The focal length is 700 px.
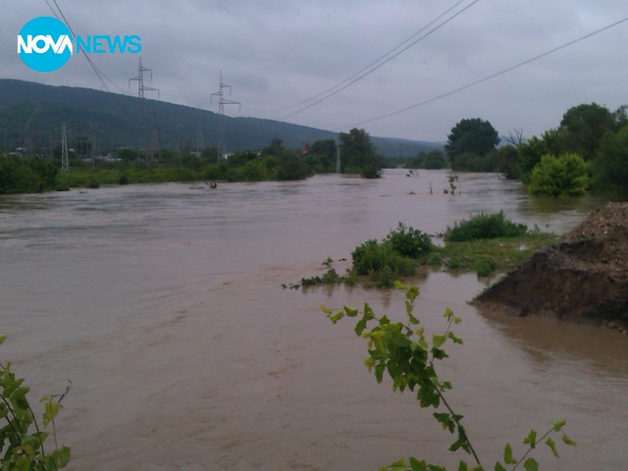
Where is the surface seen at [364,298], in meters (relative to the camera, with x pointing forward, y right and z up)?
(11.68, 0.84, -1.05)

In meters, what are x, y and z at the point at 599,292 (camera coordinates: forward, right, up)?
(9.00, 3.65, -0.74)

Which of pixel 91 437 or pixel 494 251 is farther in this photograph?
pixel 494 251

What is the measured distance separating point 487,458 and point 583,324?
13.4 ft

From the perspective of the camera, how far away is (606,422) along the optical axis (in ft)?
20.2

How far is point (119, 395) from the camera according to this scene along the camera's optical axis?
708cm

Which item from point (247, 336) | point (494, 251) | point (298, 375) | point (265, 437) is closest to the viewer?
point (265, 437)

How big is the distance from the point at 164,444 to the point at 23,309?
643cm

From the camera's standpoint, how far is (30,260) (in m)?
16.5

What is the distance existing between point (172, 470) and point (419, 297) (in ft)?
22.9

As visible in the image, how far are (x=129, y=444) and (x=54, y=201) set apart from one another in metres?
34.3

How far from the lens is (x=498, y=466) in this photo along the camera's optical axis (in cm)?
291

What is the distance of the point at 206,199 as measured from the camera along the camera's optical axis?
39531 mm

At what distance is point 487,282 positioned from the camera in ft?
41.1

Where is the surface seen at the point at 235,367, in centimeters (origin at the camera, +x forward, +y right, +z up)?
(795, -88, -149)

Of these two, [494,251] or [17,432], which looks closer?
[17,432]

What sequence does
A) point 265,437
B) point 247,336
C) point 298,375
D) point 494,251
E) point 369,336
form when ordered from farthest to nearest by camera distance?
1. point 494,251
2. point 247,336
3. point 298,375
4. point 265,437
5. point 369,336

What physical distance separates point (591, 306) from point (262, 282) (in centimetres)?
621

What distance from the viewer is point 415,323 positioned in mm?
3113

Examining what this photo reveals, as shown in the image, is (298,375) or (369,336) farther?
(298,375)

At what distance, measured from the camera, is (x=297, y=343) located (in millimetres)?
8883

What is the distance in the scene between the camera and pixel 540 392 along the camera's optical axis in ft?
22.8

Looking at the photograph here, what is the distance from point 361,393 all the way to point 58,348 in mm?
4209
